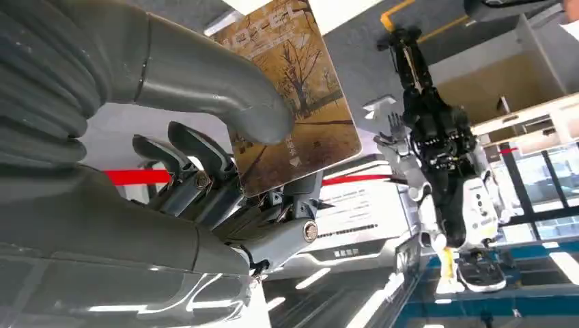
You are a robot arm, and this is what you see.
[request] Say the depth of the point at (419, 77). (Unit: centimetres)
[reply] 192
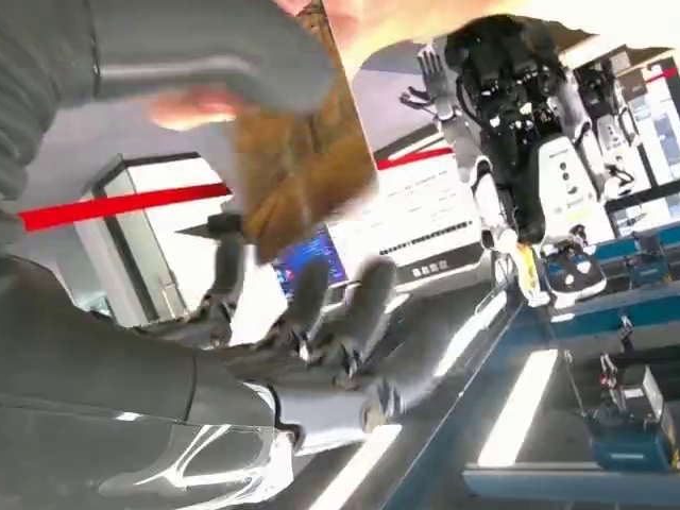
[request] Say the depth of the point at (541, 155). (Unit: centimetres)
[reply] 171
